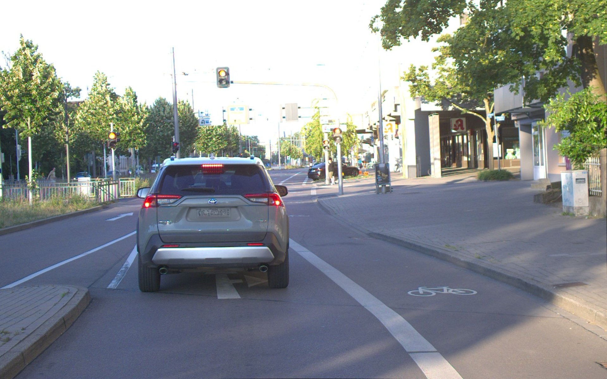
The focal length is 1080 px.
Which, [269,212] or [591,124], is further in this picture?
[591,124]

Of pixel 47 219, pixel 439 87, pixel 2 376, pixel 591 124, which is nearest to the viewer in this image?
pixel 2 376

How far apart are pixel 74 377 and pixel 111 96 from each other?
169ft

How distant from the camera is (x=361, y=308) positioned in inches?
459

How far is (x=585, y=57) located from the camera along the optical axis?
28.1 meters

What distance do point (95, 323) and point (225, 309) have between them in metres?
1.50

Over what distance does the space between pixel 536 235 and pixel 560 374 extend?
37.9 feet

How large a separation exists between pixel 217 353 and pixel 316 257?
31.3 feet

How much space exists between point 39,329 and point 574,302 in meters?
5.31

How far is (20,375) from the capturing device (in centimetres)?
796

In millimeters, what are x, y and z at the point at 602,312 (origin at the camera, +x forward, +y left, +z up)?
(10243, -2843, -1193)

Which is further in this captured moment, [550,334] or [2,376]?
[550,334]

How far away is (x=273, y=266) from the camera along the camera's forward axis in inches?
489

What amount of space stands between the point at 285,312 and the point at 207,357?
2644mm

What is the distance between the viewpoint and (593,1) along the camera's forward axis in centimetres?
2574

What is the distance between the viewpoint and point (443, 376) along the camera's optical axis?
7.95 metres

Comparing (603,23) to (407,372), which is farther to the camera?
(603,23)

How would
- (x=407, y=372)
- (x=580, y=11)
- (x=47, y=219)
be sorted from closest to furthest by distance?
(x=407, y=372)
(x=580, y=11)
(x=47, y=219)

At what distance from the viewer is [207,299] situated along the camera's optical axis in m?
12.7

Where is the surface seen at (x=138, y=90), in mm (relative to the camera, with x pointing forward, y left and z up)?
(68016, 10218, 5940)

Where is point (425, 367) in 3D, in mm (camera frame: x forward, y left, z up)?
(8294, -947, -1385)

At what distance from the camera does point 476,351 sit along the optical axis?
8931 millimetres

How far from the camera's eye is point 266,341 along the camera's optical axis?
957cm
